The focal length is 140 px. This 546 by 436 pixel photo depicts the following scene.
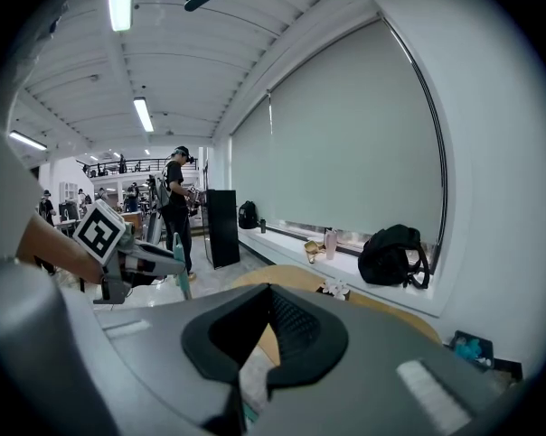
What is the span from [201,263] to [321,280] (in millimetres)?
1811

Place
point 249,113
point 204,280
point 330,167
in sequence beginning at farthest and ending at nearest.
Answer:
point 249,113, point 204,280, point 330,167

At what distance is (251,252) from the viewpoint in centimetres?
222.7

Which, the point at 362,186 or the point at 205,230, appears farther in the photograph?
the point at 205,230

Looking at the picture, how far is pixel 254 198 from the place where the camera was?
231.1cm

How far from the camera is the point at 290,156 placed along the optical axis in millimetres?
1499

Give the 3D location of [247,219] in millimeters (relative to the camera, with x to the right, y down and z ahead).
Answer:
(-441, 31, 2304)

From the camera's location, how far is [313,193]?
1314 millimetres

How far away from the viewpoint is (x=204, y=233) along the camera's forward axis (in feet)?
6.045

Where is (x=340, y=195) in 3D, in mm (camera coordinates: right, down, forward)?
(572, -193, 1084)

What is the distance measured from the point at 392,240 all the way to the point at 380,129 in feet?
2.552

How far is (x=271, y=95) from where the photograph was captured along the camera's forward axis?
159.7 centimetres

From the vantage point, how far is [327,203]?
1196 millimetres

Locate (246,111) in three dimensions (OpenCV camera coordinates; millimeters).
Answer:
(-488, -1983, 2129)

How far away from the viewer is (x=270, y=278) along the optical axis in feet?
2.492

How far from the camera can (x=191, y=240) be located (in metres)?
1.407

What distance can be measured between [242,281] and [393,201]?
1.109 metres

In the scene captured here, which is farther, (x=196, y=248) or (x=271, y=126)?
(x=196, y=248)

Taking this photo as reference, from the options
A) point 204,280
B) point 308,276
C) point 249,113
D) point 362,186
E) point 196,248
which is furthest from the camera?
point 196,248

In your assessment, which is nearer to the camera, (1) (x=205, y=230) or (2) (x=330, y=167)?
(2) (x=330, y=167)

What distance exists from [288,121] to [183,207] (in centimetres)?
152.6

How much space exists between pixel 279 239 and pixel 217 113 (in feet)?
9.913

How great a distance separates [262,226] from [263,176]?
75.1 centimetres
